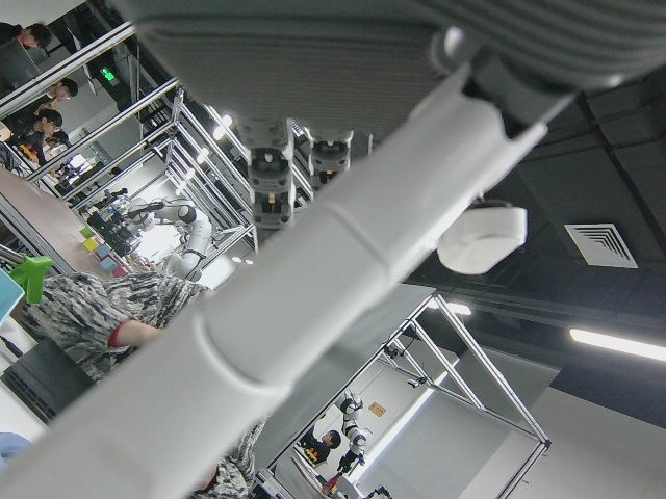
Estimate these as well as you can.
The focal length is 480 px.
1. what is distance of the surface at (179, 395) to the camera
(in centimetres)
about 6.3cm
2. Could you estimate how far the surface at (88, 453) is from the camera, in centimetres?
about 6.1cm
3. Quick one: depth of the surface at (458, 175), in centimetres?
about 7.2cm
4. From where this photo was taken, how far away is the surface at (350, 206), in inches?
about 2.7in
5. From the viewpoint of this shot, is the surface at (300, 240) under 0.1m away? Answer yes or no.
yes
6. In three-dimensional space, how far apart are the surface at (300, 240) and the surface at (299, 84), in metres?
about 0.034m
